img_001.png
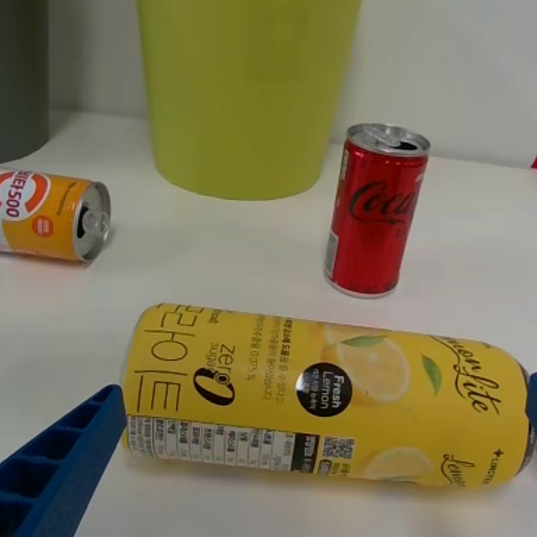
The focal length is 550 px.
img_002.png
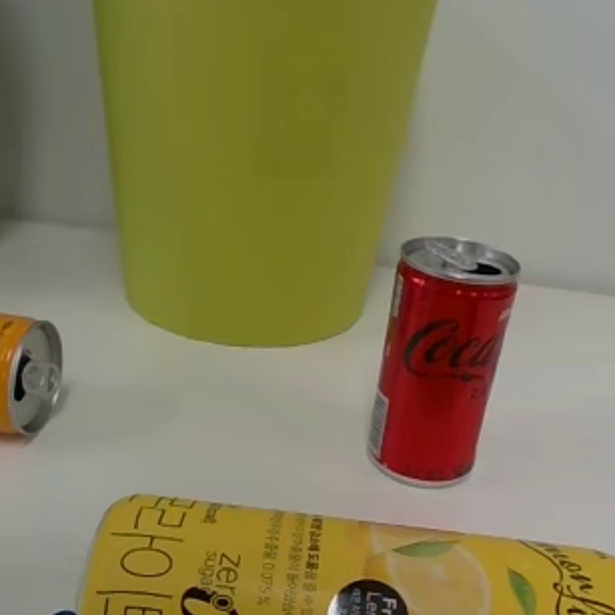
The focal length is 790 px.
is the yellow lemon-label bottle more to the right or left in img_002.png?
left
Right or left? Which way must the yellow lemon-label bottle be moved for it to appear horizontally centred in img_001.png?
right
